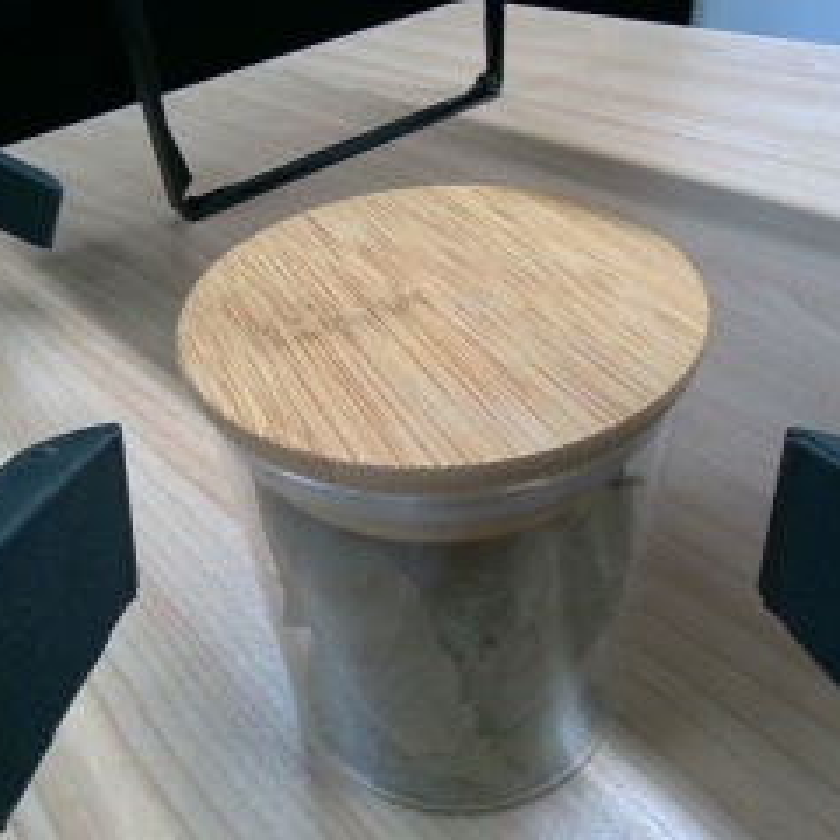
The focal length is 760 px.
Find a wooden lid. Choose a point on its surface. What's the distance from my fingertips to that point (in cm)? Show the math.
Where the fingertips would meet: pixel (439, 477), depth ≈ 11.2 cm
Wooden lid: pixel (439, 341), depth ≈ 9.0 cm
Ahead = object depth − fingertip depth = 9.0 − 11.2 = -2.2 cm
Right of the fingertips ≈ -0.2 cm
Down from the fingertips ≈ -1.8 cm
Straight-line distance = √(ahead² + right² + down²) = √((-2.2)² + (-0.2)² + (-1.8)²) = 2.8 cm
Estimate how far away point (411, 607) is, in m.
0.10
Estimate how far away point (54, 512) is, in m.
0.08
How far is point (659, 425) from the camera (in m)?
0.09
